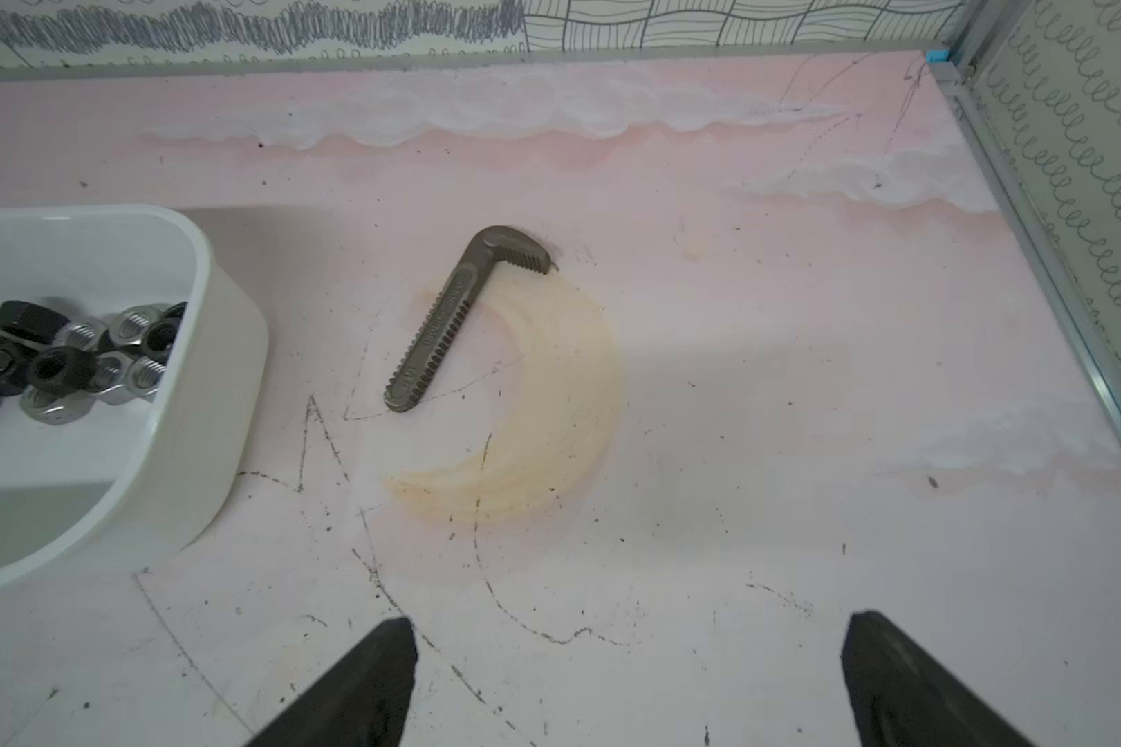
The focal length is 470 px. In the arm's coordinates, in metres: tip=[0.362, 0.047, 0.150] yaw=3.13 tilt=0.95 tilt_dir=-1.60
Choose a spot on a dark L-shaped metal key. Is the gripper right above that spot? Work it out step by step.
Dark L-shaped metal key: pixel (450, 315)
Spot straight below the gripper: (618, 643)
Offset right in the image ≈ -0.100 m
Offset up in the image ≈ 0.156 m
Image right, in the arm's axes = (cos(yaw), sin(yaw)) = (cos(3.13), sin(3.13)) = (-1.000, 0.012)
Image up, in the arm's axes = (-sin(yaw), cos(yaw)) = (-0.012, -1.000)
Move = offset right × image right + offset up × image up = -0.100 × (-1.000, 0.012) + 0.156 × (-0.012, -1.000) = (0.098, -0.157) m
New position = tip + move = (0.362, 0.047) + (0.098, -0.157) = (0.460, -0.110) m
Length of the move = √(0.098² + (-0.157)²) = 0.185 m
Lined up (within 0.02 m)? 0.185 ≥ 0.02, so no
